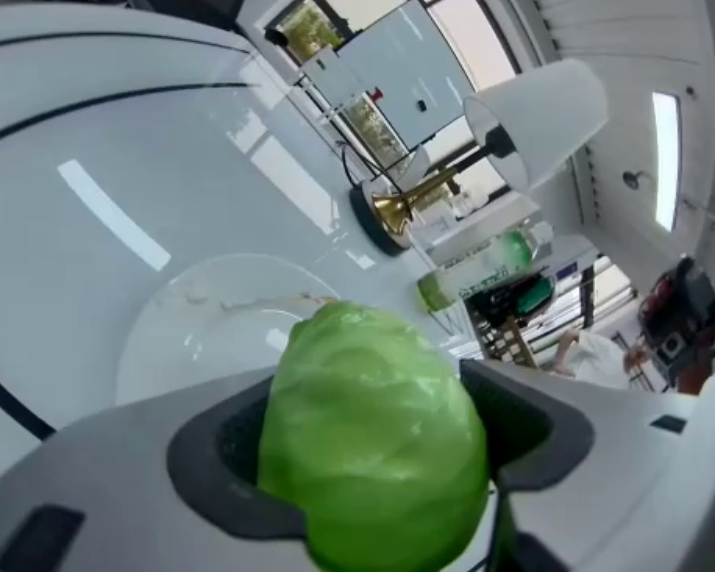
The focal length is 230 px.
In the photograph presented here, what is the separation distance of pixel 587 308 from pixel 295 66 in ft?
24.769

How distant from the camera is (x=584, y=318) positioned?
15.005 ft

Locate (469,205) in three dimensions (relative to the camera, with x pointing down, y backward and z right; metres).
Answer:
(-0.892, -2.370, 1.258)

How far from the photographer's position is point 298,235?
19.7cm

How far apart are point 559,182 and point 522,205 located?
80.1 cm

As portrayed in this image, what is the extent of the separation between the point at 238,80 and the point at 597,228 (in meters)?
4.398

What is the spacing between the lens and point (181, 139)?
0.418ft

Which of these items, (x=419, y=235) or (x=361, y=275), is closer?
(x=361, y=275)

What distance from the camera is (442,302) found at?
0.345 meters

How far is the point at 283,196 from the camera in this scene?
7.93 inches

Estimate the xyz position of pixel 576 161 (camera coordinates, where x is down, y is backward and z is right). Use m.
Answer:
(-1.518, -2.010, 2.811)

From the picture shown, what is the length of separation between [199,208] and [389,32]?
94.15 inches

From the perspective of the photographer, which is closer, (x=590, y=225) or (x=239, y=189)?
(x=239, y=189)

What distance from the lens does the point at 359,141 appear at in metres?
2.454

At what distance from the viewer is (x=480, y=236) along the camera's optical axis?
8.725 ft

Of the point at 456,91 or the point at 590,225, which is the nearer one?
the point at 456,91

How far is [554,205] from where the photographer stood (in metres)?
2.547
